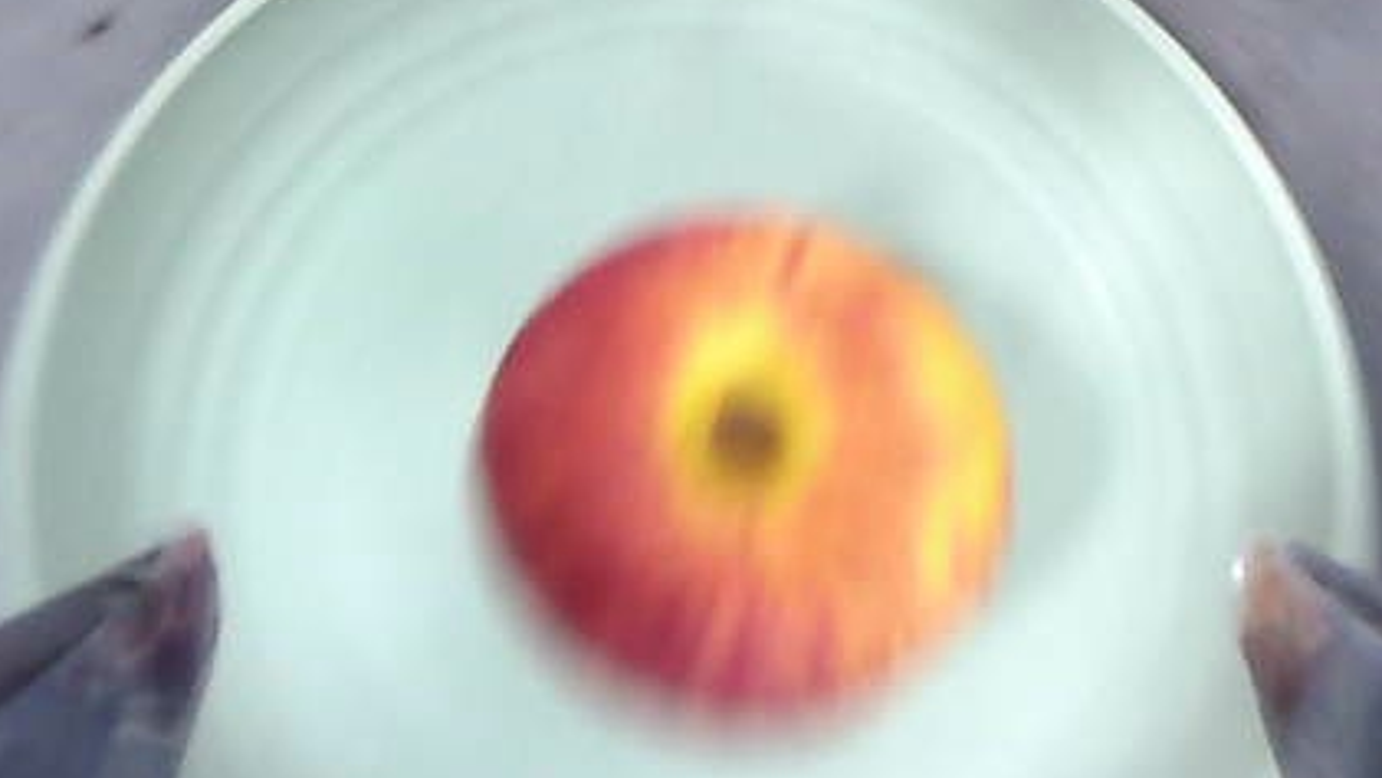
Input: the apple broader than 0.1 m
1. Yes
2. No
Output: 2. No
